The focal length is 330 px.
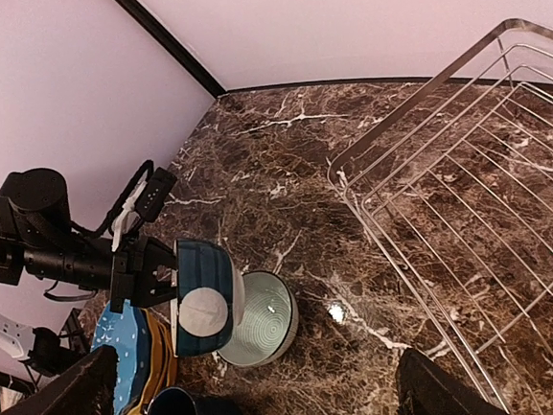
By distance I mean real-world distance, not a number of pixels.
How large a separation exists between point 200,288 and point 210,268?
1.9 cm

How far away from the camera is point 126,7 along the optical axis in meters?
0.656

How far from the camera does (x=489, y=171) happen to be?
330 millimetres

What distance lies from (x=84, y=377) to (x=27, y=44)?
793 millimetres

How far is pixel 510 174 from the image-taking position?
0.310m

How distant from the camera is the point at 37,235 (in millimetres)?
245

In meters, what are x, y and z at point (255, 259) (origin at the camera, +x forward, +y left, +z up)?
(0.467, 0.030, -0.074)

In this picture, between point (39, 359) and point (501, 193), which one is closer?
point (501, 193)

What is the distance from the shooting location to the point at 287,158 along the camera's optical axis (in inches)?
21.48

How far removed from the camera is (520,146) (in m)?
0.316

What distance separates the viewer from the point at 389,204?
1.279 ft

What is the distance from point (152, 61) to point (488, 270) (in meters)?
0.837

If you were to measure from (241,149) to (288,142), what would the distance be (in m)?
0.117

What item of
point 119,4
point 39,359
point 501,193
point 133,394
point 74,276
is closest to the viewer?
point 74,276

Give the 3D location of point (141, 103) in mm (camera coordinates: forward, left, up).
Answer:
(758, 341, 264)

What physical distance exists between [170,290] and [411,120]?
0.388 m

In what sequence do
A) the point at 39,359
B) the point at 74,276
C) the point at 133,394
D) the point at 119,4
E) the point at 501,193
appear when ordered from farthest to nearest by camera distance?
the point at 119,4 → the point at 39,359 → the point at 133,394 → the point at 501,193 → the point at 74,276

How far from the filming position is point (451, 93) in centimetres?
41.4

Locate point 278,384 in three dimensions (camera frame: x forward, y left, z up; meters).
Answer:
(0.342, -0.004, -0.204)

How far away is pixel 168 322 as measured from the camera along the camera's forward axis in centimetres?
49.7

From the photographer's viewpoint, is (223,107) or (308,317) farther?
(223,107)

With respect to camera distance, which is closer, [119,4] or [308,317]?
[308,317]

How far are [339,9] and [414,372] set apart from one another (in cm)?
51.8
